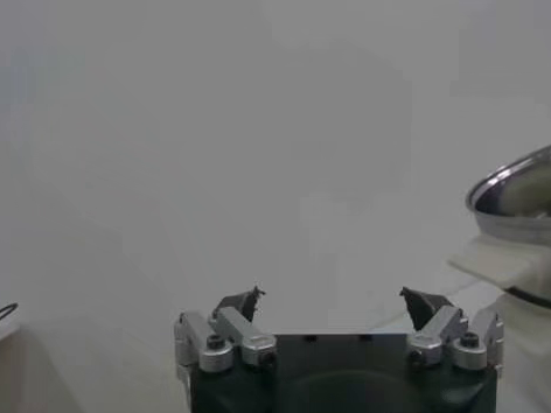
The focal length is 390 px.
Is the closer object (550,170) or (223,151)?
(550,170)

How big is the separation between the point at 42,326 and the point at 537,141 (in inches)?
34.75

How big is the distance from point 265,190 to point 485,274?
0.405 m

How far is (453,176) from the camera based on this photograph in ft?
2.056

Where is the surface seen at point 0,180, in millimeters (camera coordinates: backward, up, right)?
(-615, 39, -412)

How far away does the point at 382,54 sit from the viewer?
23.33 inches

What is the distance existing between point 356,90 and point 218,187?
26.8 cm

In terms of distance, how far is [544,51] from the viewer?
590mm

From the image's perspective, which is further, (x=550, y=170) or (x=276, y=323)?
(x=276, y=323)

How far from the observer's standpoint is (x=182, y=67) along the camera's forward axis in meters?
0.592

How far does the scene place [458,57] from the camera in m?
0.594

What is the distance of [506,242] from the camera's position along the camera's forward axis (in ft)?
0.901

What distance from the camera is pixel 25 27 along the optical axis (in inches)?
22.79

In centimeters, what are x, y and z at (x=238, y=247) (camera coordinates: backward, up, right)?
(-64.1, -6.8, -5.9)

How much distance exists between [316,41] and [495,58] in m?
0.295

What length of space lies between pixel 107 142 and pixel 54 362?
37.7cm

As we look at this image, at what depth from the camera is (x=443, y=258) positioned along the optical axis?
65.2 centimetres

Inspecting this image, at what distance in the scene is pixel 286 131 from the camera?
2.003 feet

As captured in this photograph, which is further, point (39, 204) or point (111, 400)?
point (111, 400)

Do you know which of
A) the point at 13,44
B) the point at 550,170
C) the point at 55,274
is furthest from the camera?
the point at 55,274

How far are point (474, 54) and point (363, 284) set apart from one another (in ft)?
1.386

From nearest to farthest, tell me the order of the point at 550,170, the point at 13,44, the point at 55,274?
the point at 550,170
the point at 13,44
the point at 55,274

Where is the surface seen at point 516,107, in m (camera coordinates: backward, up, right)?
(-0.607, 0.166, 0.405)
